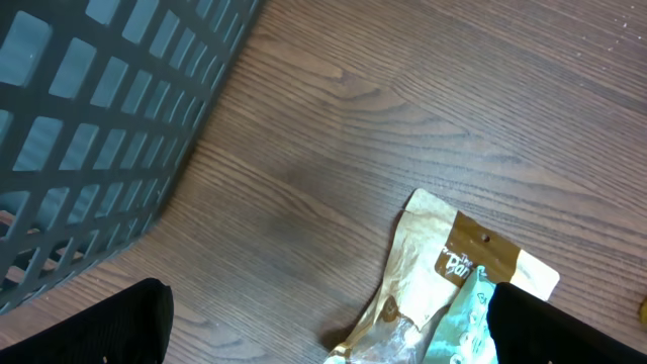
**Question:** Compared with the jaws, is the snack bag at (443, 244) on the left or the right?
**Answer:** With respect to the fingers, the snack bag at (443, 244) is located on the right.

**Question:** What is the forward (approach-axis) distance from the jaw tips to the snack bag at (443, 244)? Give it in centimetres. Roughly is fine.
**Answer:** Looking down the gripper's axis, the fingertips are behind the snack bag at (443, 244) by 17 centimeters.

